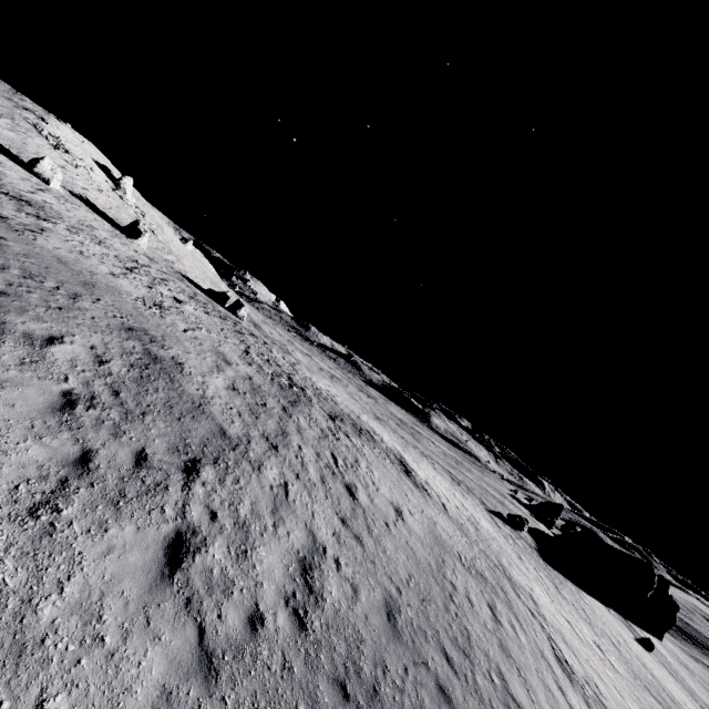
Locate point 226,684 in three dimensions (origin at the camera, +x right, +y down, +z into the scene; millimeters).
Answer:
(-1943, 5004, 5383)

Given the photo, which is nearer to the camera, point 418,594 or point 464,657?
point 464,657

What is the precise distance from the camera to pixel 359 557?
1029 centimetres

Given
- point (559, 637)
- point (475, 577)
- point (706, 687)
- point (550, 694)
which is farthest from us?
point (706, 687)

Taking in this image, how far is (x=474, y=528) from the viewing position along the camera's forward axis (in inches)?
930

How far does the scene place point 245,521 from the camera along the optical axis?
8.35 m

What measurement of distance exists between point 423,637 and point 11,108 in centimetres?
6332

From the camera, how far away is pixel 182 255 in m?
60.5

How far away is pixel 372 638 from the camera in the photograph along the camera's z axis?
8.00 metres

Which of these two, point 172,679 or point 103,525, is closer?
point 172,679

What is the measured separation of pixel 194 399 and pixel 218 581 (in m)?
6.09

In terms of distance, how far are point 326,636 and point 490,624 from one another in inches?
331

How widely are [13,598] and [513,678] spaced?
12.7m

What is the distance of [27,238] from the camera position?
45.9 ft

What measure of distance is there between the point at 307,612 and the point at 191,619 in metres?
2.61

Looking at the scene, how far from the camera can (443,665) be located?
884cm

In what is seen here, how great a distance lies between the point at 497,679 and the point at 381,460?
38.7 feet

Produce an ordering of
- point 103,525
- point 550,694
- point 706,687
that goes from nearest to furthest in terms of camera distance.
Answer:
point 103,525 → point 550,694 → point 706,687

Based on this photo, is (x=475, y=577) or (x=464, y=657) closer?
(x=464, y=657)

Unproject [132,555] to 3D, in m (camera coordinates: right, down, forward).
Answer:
(-3.72, 3.37, 5.93)

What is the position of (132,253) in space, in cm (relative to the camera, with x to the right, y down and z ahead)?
(-1839, -839, 2934)

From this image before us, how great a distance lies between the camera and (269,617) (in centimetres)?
677

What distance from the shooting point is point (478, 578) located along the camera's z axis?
15.4 m
